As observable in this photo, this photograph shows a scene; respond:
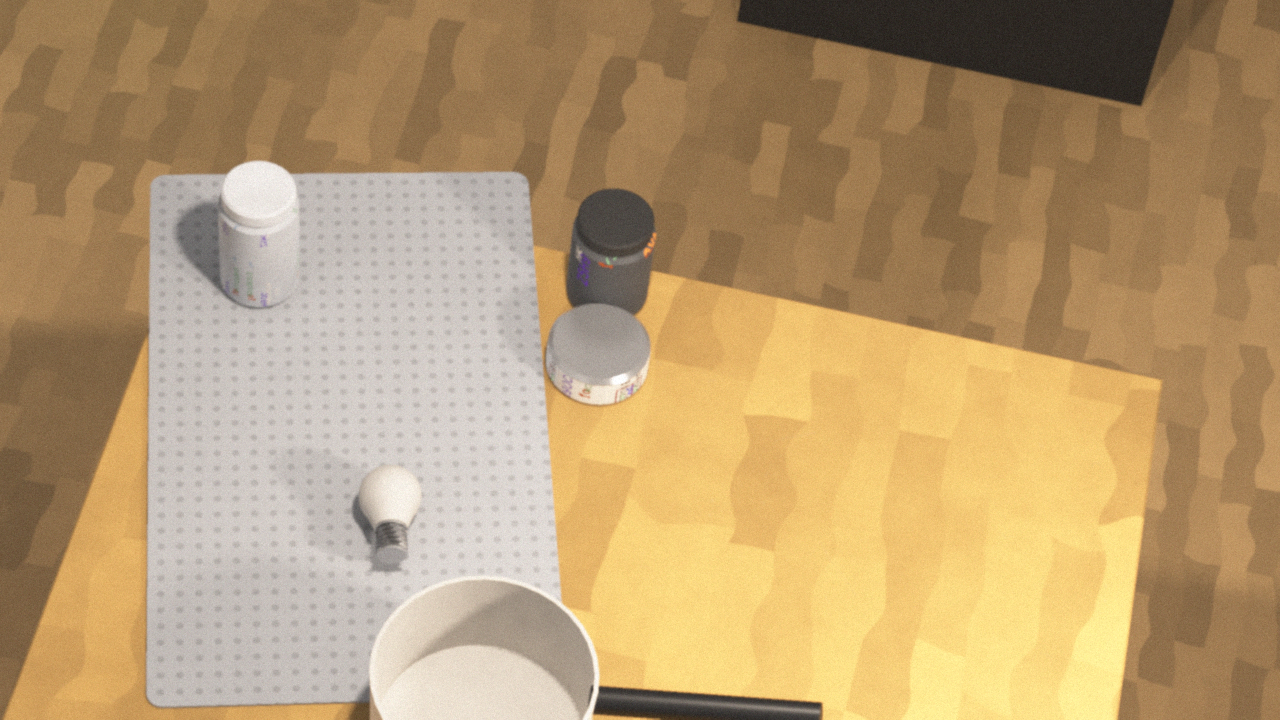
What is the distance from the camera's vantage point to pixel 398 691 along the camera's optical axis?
252.7 cm

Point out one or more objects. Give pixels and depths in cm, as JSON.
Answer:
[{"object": "can", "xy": [598, 353], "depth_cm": 270.0}]

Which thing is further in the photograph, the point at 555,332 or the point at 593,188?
the point at 593,188

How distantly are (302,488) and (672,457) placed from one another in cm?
30.2

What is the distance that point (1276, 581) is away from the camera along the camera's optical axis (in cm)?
343.8

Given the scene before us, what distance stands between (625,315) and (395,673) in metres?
0.39

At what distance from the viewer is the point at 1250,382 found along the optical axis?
3.59 m

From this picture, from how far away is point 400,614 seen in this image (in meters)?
2.47

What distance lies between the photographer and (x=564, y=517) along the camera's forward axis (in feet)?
8.67

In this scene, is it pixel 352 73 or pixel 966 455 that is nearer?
pixel 966 455

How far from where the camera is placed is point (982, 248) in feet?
12.04

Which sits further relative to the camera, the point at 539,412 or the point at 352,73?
the point at 352,73

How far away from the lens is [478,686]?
2536 mm

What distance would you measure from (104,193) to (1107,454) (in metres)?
1.34

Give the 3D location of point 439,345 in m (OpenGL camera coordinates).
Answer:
(-0.166, 0.012, -2.731)

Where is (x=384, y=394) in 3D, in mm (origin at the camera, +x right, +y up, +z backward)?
(-209, -28, -2697)

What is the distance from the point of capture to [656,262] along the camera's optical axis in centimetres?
362.0

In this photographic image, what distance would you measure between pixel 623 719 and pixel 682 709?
0.406ft
